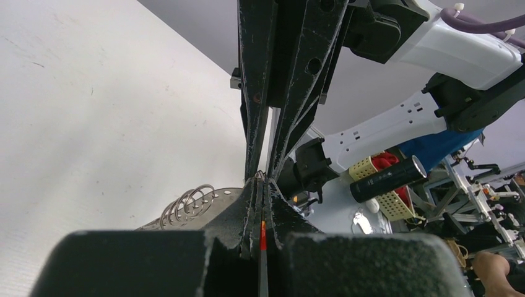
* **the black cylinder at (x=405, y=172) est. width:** 6.4 cm
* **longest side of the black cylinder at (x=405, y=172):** 21.2 cm
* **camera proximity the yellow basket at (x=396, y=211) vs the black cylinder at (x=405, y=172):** the black cylinder
